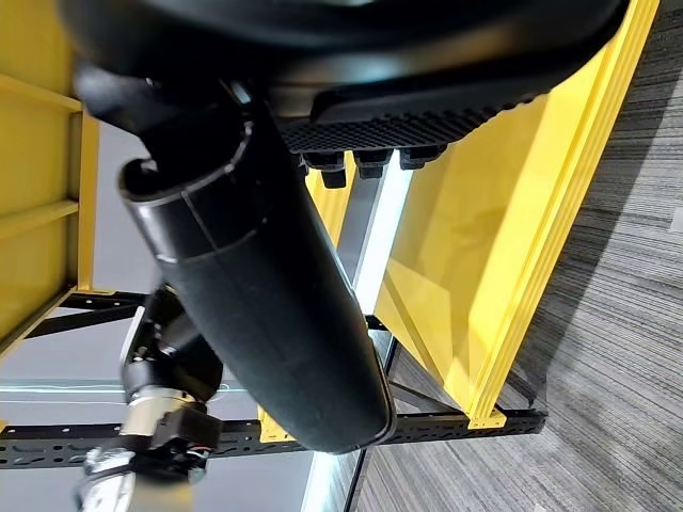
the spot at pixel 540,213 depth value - 52.4 cm
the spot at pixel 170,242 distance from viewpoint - 6.0 cm
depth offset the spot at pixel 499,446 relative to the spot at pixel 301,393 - 66.3 cm
